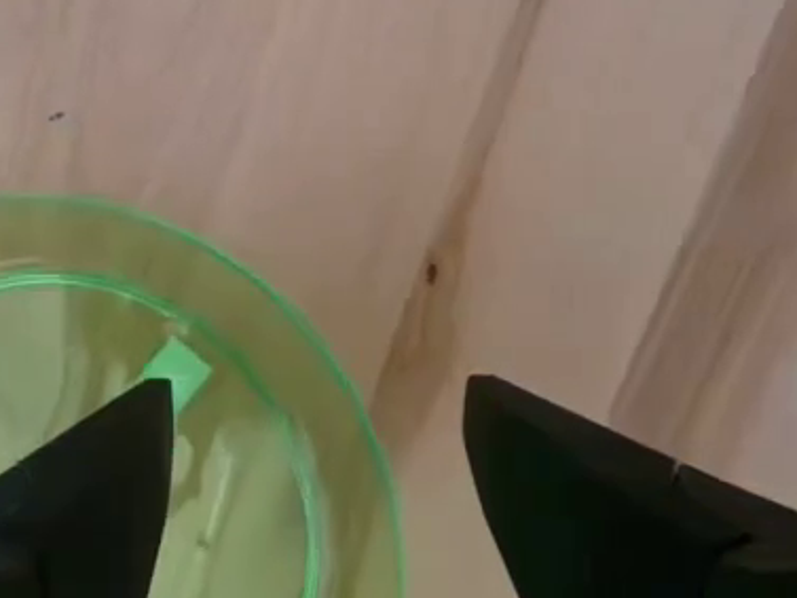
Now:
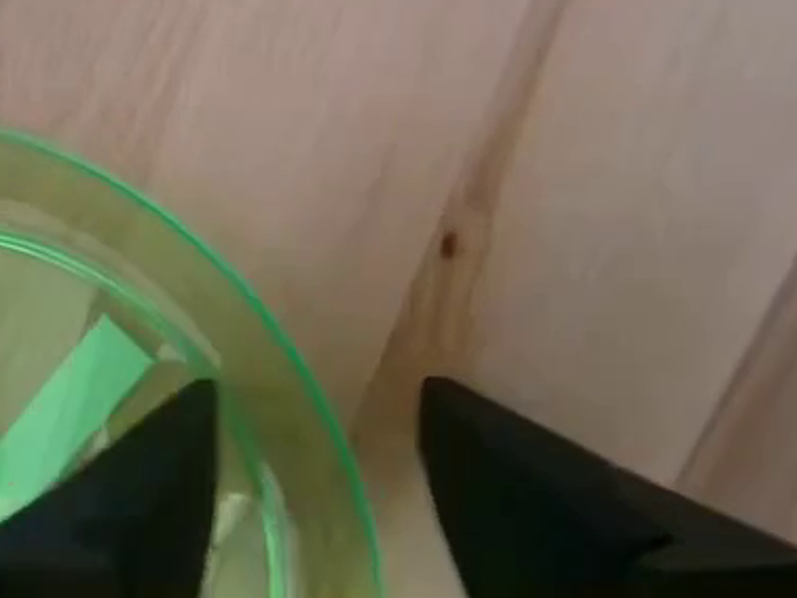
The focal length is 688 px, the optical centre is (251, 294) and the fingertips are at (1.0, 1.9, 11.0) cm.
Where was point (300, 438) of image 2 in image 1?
[329, 416]
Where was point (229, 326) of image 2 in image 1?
[272, 340]
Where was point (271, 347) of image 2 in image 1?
[308, 350]
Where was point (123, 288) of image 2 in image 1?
[187, 315]
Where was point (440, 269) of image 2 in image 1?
[426, 290]
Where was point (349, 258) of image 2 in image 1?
[362, 283]
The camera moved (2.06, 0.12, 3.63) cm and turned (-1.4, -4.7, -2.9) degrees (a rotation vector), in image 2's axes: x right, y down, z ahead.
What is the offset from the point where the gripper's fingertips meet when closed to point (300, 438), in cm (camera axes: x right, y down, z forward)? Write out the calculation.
Match in image 1: (329, 416)
Lens distortion: small
Corrected for the turn = (329, 416) rotated by (1.4, 4.7, 2.9) degrees = (380, 405)
Shift in x = 380 - 300 = 80 px
Pixels from centre = 380 - 251 = 129 px
Depth = (focal length * move right - pixels from centre * move ahead) / shift = (688 * 2.06 - 129 * 3.63) / 80 = (1417.28 - 468.27) / 80 = 949.01 / 80 = 11.9 cm
Right of the camera = (x - centre x) * depth / focal length = (300 - 251) * 11.9 / 688 = 0.8 cm
Down from the camera = (y - centre y) * depth / focal length = (438 - 294) * 11.9 / 688 = 2.5 cm
Offset = (right, down, depth) - fingertips = (0.8, 2.5, 11.9) - (1.0, 1.9, 11.0) = (-0.2, 0.6, 0.9) cm
Between the fingers? maybe
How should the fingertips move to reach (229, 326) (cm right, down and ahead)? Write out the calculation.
Match in image 1: (272, 340)
Lens distortion: small
Corrected for the turn = (272, 340) rotated by (1.4, 4.7, 2.9) degrees = (327, 326)
Shift in x = 327 - 229 = 98 px
Pixels from centre = 327 - 251 = 76 px
Depth = (focal length * move right - pixels from centre * move ahead) / shift = (688 * 2.06 - 76 * 3.63) / 98 = (1417.28 - 275.88) / 98 = 1141.4 / 98 = 11.6 cm
Right of the camera = (x - centre x) * depth / focal length = (229 - 251) * 11.6 / 688 = -0.4 cm
Down from the camera = (y - centre y) * depth / focal length = (326 - 294) * 11.6 / 688 = 0.5 cm
Offset = (right, down, depth) - fingertips = (-0.4, 0.5, 11.6) - (1.0, 1.9, 11.0) = (-1.4, -1.4, 0.6) cm
Between the fingers? maybe
